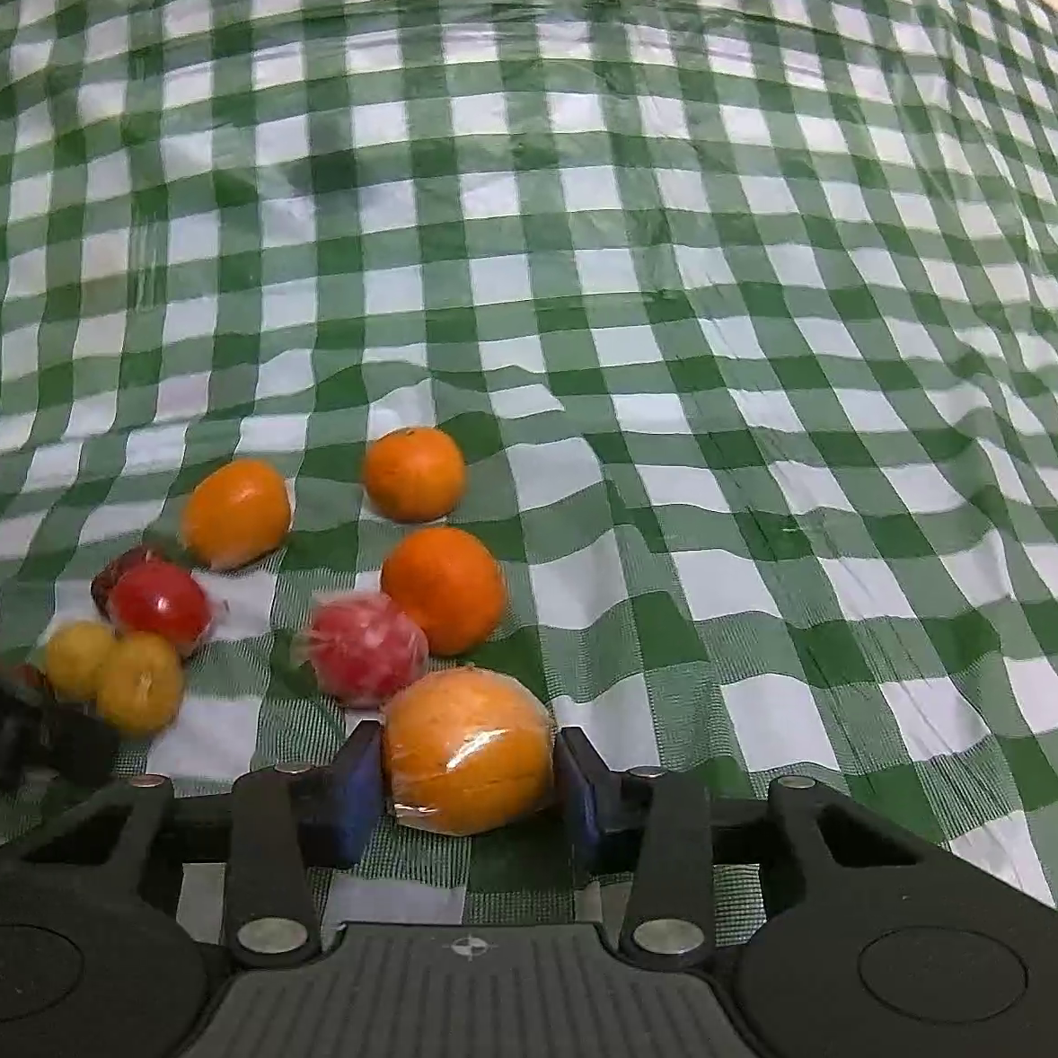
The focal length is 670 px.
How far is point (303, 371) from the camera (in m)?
0.302
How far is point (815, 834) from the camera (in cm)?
7.2
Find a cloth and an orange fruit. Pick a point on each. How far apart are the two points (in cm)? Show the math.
Cloth: at (794, 312), depth ~ 29.4 cm
Orange fruit: at (445, 579), depth ~ 16.8 cm
Difference across the image ~ 21.8 cm
Depth difference = 29.4 - 16.8 = 12.6 cm
Distance = sqrt(difference across the image**2 + depth difference**2) = sqrt(21.8**2 + 12.6**2) = 25.2 cm
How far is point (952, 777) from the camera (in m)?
0.132
